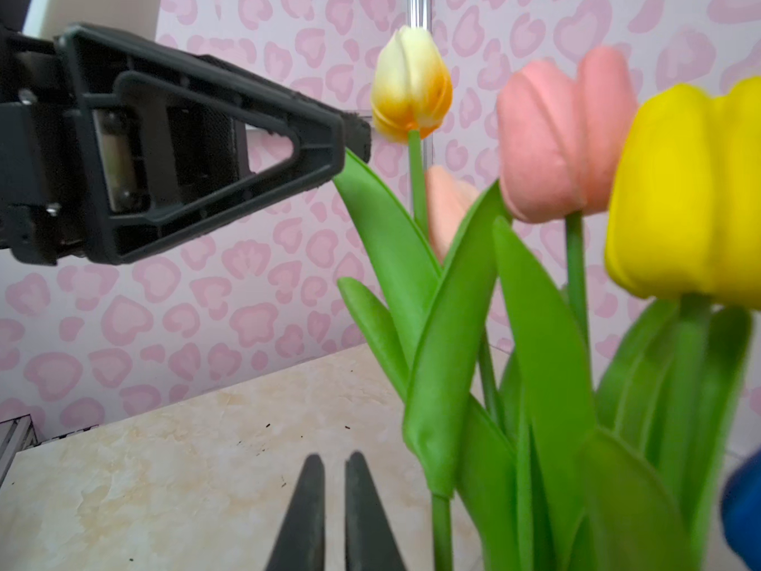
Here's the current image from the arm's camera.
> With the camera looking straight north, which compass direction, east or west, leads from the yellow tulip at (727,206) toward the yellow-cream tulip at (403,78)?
west
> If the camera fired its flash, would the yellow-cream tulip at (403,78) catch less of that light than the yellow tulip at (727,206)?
yes
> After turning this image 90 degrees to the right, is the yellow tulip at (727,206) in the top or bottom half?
bottom
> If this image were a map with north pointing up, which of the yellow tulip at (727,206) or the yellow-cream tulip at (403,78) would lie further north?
the yellow-cream tulip
